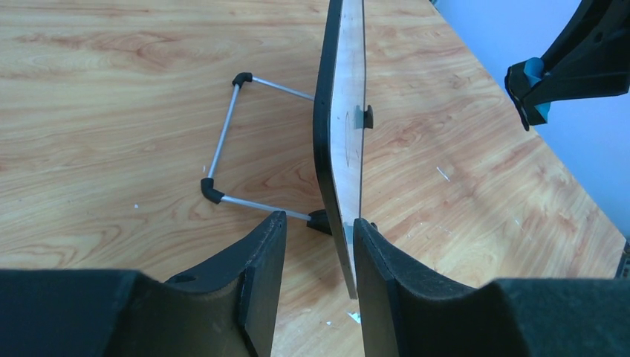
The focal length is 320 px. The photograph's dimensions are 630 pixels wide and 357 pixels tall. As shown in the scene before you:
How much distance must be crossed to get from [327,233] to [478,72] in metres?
0.577

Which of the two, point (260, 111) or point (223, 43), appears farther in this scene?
point (223, 43)

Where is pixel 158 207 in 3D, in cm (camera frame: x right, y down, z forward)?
(-12.9, 2.0, 25.5)

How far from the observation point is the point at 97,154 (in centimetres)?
25.2

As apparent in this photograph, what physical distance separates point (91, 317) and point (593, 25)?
40.3cm

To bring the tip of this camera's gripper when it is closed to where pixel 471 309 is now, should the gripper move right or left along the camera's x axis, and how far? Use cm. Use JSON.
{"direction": "right", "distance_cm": 1.9}

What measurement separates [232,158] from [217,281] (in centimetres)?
24.9

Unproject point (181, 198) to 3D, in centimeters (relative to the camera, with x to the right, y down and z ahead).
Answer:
(-11.6, 1.4, 26.6)

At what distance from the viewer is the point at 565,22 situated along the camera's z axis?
0.661 metres

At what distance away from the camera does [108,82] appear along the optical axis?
0.285 meters

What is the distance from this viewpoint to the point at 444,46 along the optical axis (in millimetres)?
668

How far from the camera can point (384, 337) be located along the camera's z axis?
0.238 ft

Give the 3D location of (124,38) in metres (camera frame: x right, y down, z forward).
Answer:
(-0.195, -0.142, 0.315)

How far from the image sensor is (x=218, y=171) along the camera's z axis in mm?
293

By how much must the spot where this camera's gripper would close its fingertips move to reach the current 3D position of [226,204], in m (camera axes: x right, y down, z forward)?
(-0.082, 0.001, 0.133)

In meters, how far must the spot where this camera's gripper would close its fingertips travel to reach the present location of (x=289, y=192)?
0.172

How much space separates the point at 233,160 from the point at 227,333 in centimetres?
25.8

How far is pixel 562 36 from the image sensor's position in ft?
1.004

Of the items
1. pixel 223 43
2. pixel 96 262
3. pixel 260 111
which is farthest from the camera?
pixel 223 43

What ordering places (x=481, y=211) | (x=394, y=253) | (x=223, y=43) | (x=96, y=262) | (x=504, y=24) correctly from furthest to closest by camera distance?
(x=504, y=24) → (x=481, y=211) → (x=223, y=43) → (x=96, y=262) → (x=394, y=253)

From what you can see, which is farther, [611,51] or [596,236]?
[596,236]

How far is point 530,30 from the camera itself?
0.710m

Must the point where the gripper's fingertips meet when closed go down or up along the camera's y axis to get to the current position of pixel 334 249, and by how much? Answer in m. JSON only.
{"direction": "down", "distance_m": 0.047}

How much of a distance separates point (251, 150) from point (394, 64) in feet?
1.080

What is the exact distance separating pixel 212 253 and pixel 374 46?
433mm

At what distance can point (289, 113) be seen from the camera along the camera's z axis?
36.9 cm
